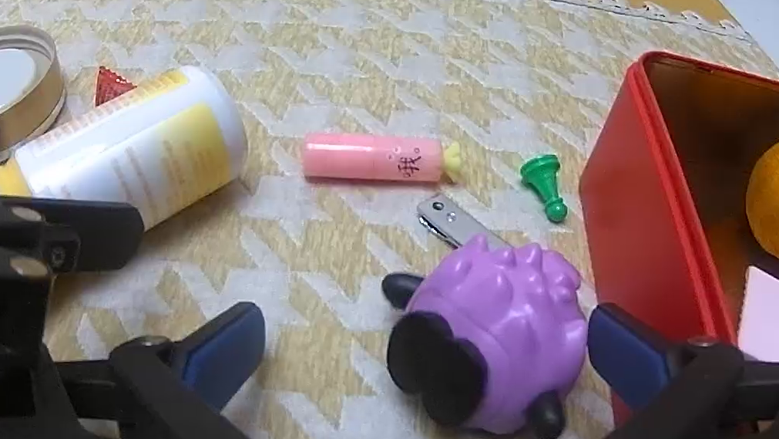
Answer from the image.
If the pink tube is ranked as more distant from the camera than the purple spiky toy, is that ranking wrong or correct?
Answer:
correct
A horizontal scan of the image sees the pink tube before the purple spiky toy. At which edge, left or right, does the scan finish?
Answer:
right
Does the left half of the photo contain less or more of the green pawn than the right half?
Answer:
less
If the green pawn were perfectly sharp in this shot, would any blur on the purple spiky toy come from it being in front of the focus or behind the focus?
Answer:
in front of the focus
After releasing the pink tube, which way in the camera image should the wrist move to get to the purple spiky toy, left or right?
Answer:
right
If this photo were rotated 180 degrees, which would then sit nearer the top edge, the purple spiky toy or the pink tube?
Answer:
the purple spiky toy
